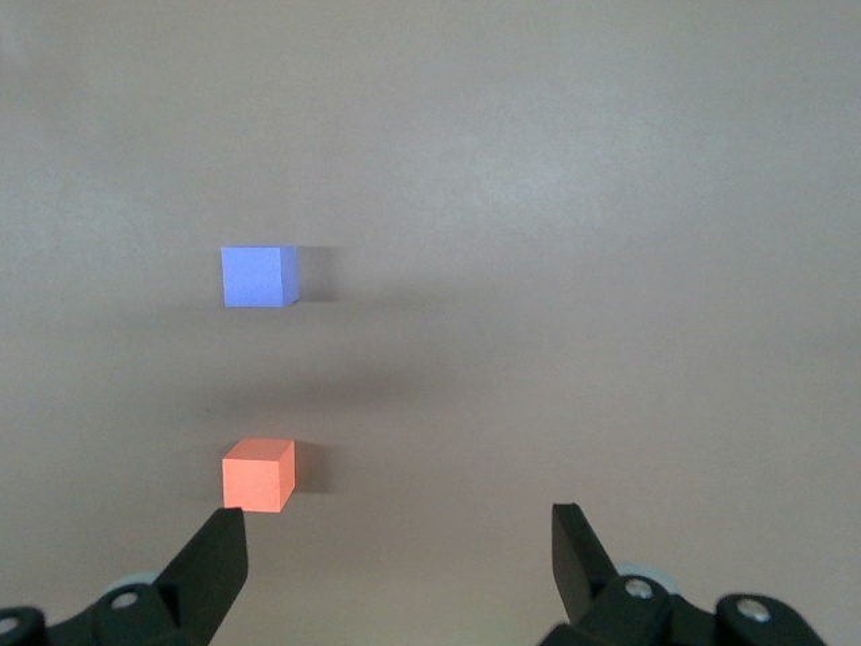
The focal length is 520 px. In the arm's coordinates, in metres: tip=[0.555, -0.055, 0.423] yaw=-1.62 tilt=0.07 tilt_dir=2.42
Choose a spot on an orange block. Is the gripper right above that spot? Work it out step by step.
Orange block: at (258, 475)
Spot straight below the gripper: (436, 314)
Error right in the image ≈ -0.192 m
Error up in the image ≈ -0.165 m
Image right, in the arm's axes = (cos(yaw), sin(yaw)) = (cos(-1.62), sin(-1.62)) = (-0.049, -0.999)
Image up, in the arm's axes = (-sin(yaw), cos(yaw)) = (0.999, -0.049)
Move = error right · image right + error up · image up = -0.192 · (-0.049, -0.999) + (-0.165) · (0.999, -0.049) = (-0.155, 0.200) m
New position = tip + move = (0.555, -0.055) + (-0.155, 0.200) = (0.400, 0.145) m
Distance to move = √((-0.155)² + 0.200²) = 0.253 m
Lined up (within 0.02 m)? 0.253 ≥ 0.02, so no
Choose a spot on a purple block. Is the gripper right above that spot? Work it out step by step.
Purple block: at (258, 275)
Spot straight below the gripper: (436, 314)
Error right in the image ≈ -0.175 m
Error up in the image ≈ 0.051 m
Image right, in the arm's axes = (cos(yaw), sin(yaw)) = (cos(-1.62), sin(-1.62)) = (-0.049, -0.999)
Image up, in the arm's axes = (-sin(yaw), cos(yaw)) = (0.999, -0.049)
Move = error right · image right + error up · image up = -0.175 · (-0.049, -0.999) + 0.051 · (0.999, -0.049) = (0.060, 0.172) m
New position = tip + move = (0.555, -0.055) + (0.060, 0.172) = (0.615, 0.117) m
Distance to move = √(0.060² + 0.172²) = 0.182 m
Lined up (within 0.02 m)? 0.182 ≥ 0.02, so no
